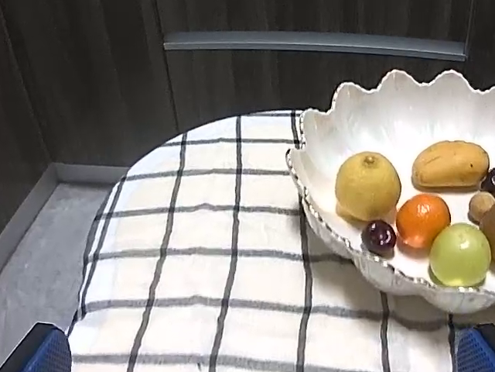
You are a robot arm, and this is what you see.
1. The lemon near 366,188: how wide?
Approximately 2.1 inches
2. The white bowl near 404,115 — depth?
Approximately 18.7 inches
